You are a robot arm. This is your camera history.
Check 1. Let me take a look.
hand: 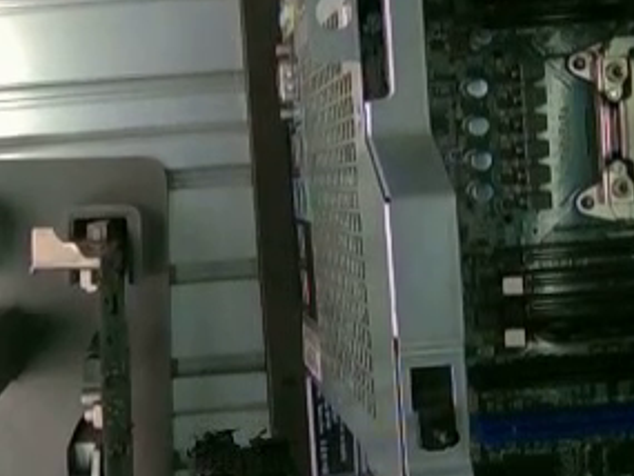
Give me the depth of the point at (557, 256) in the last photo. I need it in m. The camera is 0.367 m from the point at (557, 256) in the last photo.
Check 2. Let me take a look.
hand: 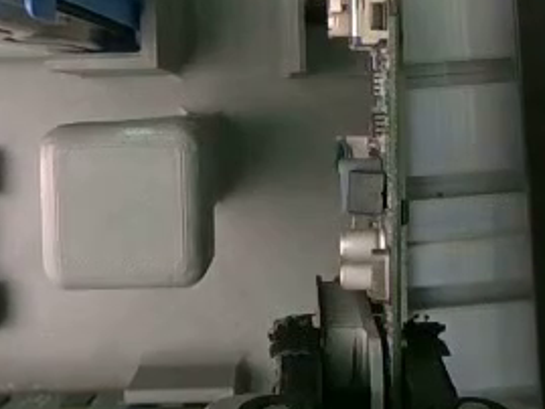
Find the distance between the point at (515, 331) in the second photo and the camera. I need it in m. Estimated at 0.288 m.
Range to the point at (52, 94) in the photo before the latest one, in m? 0.354 m from the camera.
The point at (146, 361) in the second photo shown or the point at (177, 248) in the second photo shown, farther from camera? The point at (146, 361) in the second photo shown is farther.
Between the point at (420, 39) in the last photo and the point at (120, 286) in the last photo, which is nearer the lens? Should be the point at (120, 286) in the last photo.
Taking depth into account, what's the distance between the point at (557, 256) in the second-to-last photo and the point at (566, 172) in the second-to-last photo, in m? They're about 0.034 m apart.
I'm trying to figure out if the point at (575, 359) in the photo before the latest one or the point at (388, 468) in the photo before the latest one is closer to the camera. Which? the point at (388, 468) in the photo before the latest one
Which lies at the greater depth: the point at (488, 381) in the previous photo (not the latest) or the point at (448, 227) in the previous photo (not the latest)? It's the point at (488, 381) in the previous photo (not the latest).
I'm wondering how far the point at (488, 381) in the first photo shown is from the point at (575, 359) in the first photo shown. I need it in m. Approximately 0.036 m.
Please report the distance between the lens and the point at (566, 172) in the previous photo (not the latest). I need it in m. About 0.365 m from the camera.
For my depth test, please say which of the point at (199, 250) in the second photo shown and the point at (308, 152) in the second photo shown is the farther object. Farther: the point at (308, 152) in the second photo shown
